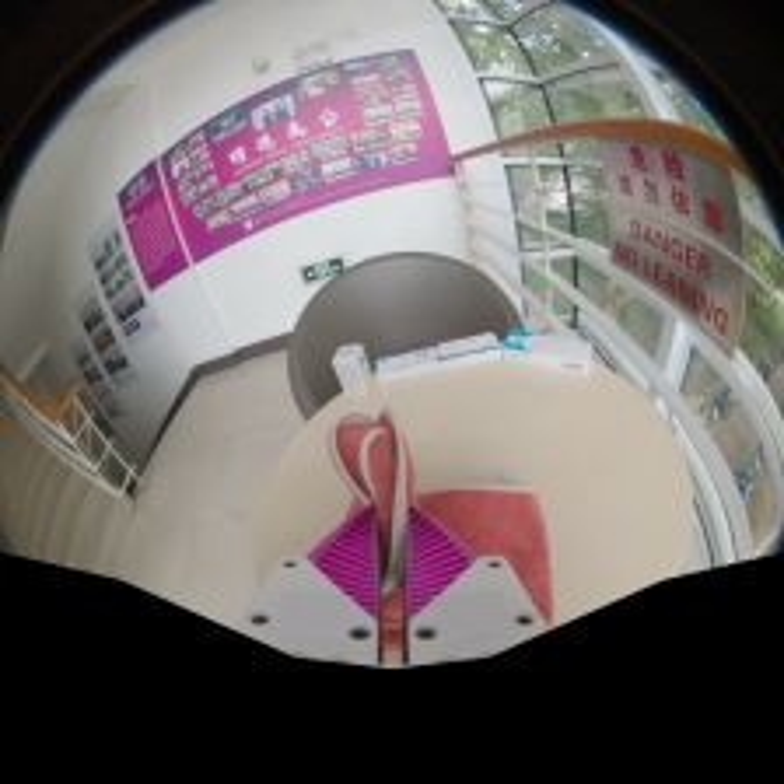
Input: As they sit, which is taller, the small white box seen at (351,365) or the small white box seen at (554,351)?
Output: The small white box seen at (351,365)
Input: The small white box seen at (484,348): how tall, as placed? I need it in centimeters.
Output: Approximately 2.2 centimetres
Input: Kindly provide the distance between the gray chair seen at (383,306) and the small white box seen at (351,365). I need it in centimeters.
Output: Approximately 65.4 centimetres
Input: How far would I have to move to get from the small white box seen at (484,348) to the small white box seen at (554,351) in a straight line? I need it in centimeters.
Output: Approximately 12.2 centimetres
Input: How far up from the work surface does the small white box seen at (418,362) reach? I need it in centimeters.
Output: Approximately 2.2 centimetres
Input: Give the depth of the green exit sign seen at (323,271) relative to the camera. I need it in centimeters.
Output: Approximately 217.3 centimetres
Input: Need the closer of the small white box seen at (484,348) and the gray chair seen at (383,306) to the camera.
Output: The small white box
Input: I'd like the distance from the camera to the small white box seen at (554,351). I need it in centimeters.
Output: Approximately 44.8 centimetres
